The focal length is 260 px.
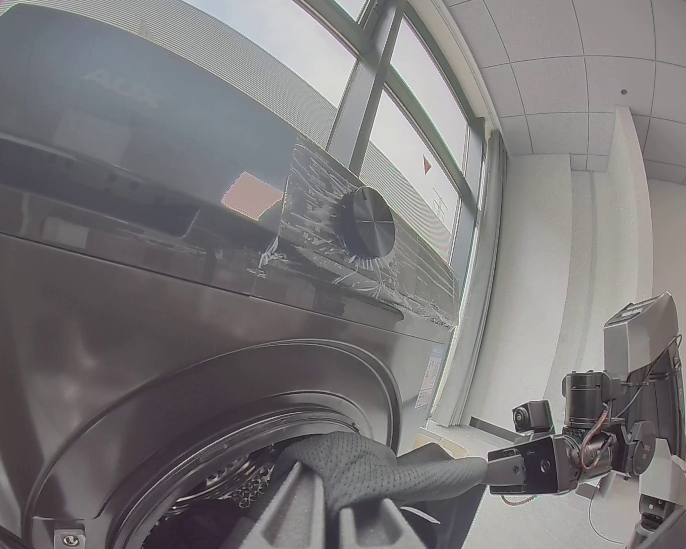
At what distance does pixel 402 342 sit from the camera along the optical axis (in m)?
0.302

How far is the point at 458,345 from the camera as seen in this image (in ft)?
6.401

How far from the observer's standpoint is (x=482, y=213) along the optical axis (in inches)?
84.35

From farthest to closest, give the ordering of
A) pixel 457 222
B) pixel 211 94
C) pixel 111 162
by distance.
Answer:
pixel 457 222 → pixel 211 94 → pixel 111 162

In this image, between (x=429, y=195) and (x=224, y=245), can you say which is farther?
(x=429, y=195)

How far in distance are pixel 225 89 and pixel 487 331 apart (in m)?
2.446

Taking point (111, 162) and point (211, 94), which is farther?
point (211, 94)

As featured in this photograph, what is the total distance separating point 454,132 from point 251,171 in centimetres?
229.3

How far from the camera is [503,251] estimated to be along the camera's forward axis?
2.194 m

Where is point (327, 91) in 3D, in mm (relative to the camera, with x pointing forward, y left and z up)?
(1023, 57, 808)

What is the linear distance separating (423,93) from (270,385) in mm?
1908

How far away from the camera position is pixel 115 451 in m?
0.095

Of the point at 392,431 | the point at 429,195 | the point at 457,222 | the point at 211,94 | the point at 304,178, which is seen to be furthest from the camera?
the point at 457,222

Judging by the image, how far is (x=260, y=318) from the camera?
0.161 m

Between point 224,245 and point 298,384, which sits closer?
point 224,245

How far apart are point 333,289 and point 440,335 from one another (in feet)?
0.864

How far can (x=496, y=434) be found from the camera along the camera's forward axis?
175.8 cm

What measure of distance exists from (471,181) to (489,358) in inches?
60.46

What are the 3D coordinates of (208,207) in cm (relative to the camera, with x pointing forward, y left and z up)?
(12.5, 6.9, 3.7)

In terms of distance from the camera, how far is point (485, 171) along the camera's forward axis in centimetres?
221.9

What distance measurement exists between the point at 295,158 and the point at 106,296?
14.5 centimetres

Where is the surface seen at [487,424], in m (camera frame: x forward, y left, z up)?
(1.830, -1.282, -1.249)

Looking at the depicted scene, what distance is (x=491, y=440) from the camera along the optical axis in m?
1.656
